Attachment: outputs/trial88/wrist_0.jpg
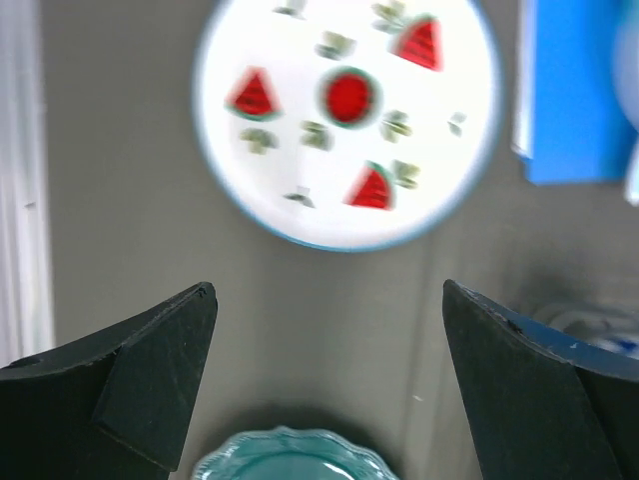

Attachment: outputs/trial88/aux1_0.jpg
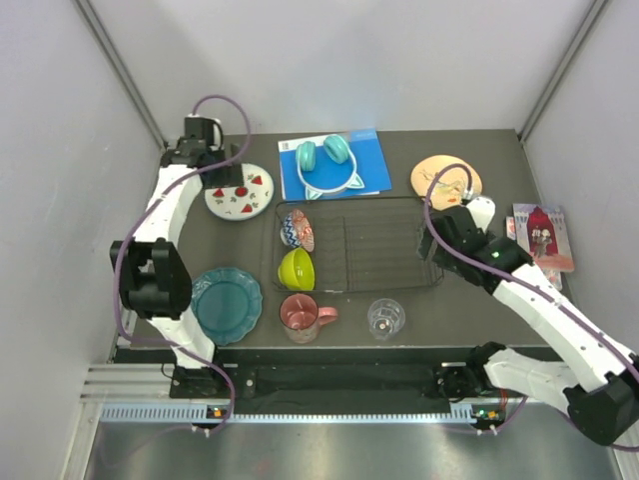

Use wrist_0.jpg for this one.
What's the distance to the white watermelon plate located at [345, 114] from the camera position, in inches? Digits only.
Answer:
11.0
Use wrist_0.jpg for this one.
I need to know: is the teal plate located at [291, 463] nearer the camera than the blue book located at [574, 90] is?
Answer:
No.
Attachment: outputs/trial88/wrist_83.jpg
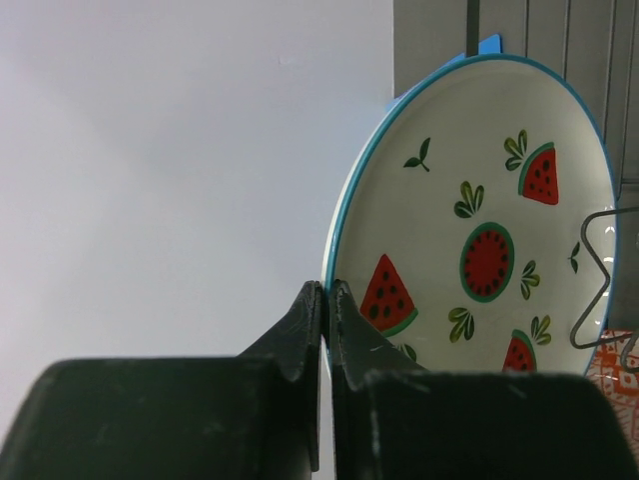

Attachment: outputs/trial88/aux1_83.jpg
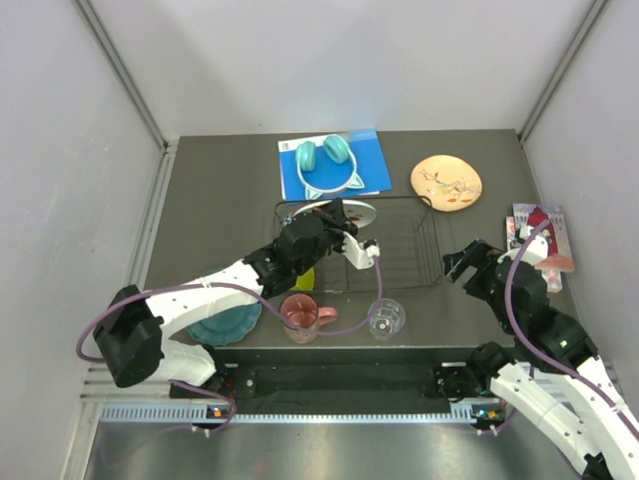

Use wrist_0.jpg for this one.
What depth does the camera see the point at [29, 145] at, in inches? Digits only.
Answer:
12.3
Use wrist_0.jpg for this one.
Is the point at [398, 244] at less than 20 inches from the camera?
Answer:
Yes.
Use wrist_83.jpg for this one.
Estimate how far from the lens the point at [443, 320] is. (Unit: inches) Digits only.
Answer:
7.5
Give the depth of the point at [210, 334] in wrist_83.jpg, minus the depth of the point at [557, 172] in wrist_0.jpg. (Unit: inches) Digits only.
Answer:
12.4
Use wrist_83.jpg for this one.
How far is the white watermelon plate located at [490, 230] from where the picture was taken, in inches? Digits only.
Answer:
7.8
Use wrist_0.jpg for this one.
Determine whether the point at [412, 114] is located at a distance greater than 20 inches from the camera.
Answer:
No.
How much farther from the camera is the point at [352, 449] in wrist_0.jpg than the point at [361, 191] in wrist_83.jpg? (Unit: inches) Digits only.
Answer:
6.5
